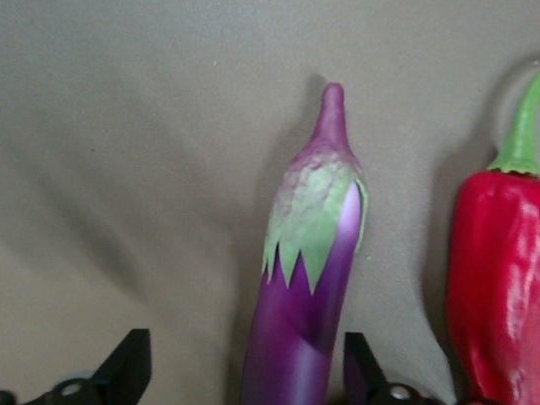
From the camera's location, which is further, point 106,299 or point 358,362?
point 106,299

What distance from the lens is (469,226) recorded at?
5.96 inches

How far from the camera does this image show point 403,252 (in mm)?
175

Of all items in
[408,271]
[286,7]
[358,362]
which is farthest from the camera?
[408,271]

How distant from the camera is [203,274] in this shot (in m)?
0.181

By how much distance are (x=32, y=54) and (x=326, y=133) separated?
0.129 metres

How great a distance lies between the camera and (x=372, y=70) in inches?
6.26

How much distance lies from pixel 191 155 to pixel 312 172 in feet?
0.196

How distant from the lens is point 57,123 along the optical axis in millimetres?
169

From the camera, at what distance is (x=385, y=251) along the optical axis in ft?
0.574

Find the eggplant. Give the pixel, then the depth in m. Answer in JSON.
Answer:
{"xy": [298, 339], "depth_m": 0.143}

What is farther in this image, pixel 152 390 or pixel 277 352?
pixel 152 390

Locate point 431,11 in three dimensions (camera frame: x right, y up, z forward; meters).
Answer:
(0.064, 0.076, 0.153)

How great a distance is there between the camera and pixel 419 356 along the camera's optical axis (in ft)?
0.608

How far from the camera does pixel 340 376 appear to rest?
0.617ft

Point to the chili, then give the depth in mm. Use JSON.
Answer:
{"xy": [507, 289], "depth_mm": 142}

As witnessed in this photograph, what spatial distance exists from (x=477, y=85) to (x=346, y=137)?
0.202ft

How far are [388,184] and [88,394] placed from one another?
5.32 inches

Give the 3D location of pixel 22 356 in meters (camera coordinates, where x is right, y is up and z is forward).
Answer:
(-0.127, -0.079, 0.195)
